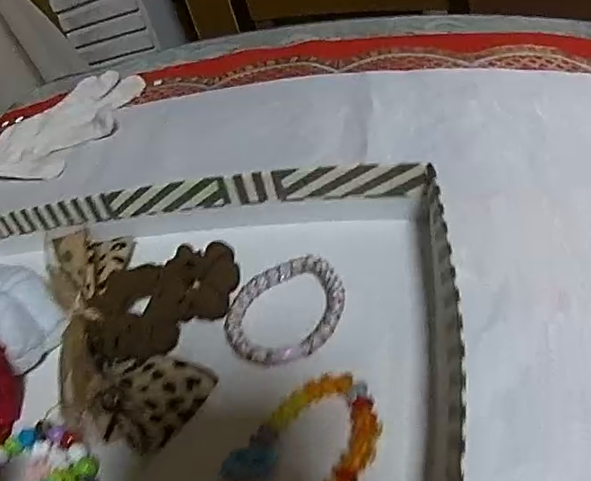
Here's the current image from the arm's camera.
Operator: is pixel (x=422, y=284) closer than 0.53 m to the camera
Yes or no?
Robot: Yes.
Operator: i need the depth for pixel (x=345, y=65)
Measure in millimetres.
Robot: Approximately 436 mm.
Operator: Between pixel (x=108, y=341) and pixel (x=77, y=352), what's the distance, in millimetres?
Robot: Approximately 16 mm.
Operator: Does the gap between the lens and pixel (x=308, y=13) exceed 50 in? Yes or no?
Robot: No.
